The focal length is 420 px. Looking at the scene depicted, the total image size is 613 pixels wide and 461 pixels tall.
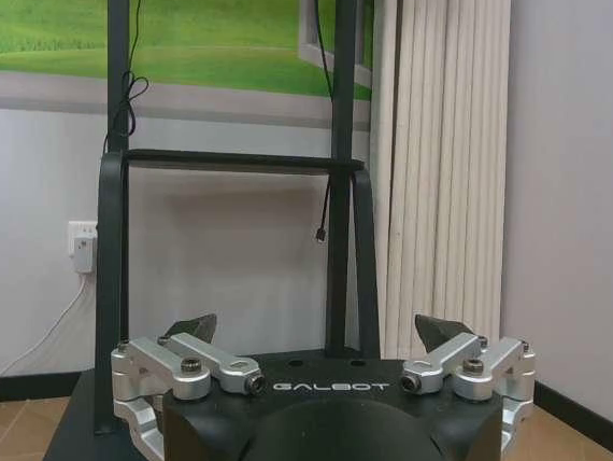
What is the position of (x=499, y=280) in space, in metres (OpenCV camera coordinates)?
(0.527, 0.137, 1.160)

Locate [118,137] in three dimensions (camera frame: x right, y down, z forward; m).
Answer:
(-0.394, -0.196, 0.871)

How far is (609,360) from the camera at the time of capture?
91.0cm

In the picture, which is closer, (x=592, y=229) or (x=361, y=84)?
(x=592, y=229)

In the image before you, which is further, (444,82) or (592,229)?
(444,82)

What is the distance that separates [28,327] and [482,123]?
4.085 ft

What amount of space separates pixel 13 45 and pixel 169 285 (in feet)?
2.16

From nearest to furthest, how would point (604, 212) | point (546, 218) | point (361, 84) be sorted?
1. point (604, 212)
2. point (546, 218)
3. point (361, 84)

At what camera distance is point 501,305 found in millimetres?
1196

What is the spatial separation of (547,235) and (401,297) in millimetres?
392

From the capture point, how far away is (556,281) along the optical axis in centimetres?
103.1

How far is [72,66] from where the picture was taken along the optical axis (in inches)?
37.82

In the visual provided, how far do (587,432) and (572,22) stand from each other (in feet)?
3.06

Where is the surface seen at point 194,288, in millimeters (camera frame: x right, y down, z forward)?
(-292, 150, 1090)

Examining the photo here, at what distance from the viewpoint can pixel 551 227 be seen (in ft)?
3.42

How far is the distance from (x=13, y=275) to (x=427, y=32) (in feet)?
3.81

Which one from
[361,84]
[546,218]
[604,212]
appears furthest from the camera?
[361,84]

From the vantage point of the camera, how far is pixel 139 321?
106.0 cm

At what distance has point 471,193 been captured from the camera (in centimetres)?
111.4

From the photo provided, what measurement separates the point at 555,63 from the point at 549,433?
2.844ft

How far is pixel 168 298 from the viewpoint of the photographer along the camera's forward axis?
3.523ft

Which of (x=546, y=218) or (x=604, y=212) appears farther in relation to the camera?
(x=546, y=218)

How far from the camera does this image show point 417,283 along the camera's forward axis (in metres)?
1.09
